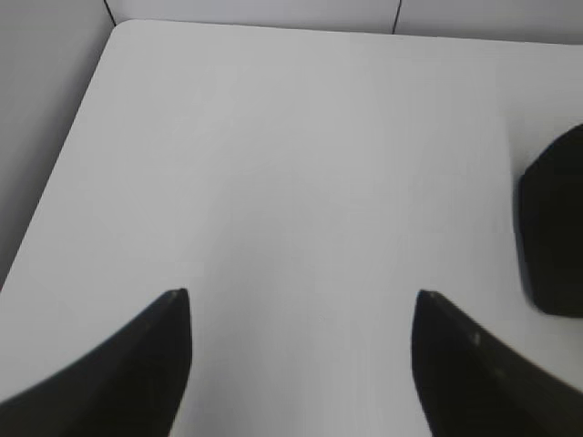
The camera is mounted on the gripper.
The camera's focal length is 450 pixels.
| side shift to align with the bag at x=555, y=228 | 21.3 centimetres to the right |
| end effector to the bag at x=555, y=228 axial | 24.0 centimetres |
